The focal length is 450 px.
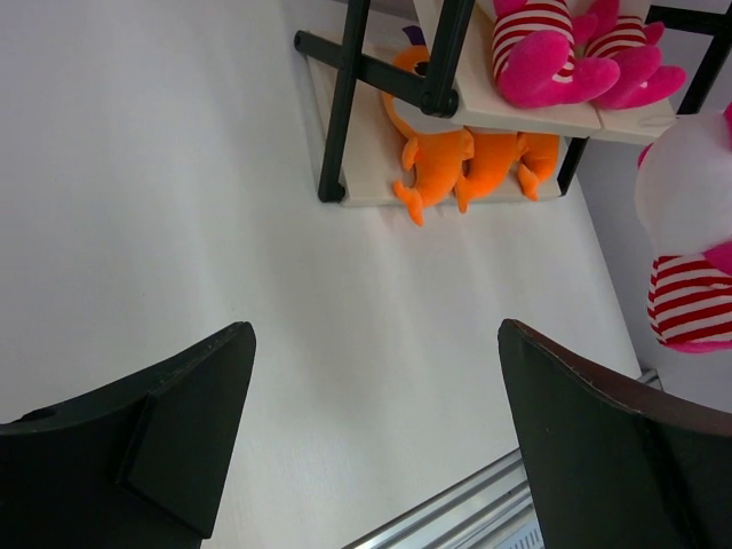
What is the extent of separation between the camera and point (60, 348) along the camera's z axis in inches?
14.82

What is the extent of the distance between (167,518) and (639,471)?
87 millimetres

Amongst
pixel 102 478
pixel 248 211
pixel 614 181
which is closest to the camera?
pixel 102 478

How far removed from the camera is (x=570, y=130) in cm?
48.3

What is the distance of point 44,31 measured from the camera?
43.1cm

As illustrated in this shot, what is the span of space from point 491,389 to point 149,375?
1.955 ft

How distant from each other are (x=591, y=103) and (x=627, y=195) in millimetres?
433

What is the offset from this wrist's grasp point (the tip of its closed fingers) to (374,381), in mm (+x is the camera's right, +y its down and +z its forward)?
(2, 107, 384)

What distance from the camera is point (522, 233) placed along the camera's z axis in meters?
0.76

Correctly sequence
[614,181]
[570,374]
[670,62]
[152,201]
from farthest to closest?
[614,181], [670,62], [152,201], [570,374]

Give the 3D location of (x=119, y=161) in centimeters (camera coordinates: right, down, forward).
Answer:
(-25.0, -11.3, 43.9)

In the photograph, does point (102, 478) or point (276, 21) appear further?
point (276, 21)

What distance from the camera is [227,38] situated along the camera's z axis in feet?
1.77

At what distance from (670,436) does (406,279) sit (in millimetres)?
537

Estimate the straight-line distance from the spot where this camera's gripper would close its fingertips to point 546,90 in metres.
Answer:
0.34

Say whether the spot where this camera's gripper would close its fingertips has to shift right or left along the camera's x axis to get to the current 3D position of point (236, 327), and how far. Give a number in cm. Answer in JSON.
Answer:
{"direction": "left", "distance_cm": 4.2}

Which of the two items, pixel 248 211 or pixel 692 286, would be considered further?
pixel 248 211

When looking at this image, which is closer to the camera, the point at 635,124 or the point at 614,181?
the point at 635,124

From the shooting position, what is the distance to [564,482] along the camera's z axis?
0.317 feet

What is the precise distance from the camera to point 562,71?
388 millimetres

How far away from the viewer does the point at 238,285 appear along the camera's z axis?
0.47 meters

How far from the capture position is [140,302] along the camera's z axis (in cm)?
41.9

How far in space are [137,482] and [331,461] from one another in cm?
43.5

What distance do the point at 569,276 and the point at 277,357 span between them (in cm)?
56.7

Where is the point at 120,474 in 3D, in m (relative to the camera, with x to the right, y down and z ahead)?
(-0.042, 0.033, 0.073)

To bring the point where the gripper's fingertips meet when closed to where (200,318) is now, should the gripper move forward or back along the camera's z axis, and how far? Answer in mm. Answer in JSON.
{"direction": "forward", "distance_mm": 295}

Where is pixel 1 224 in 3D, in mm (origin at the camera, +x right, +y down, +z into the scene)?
(-315, -43, 376)
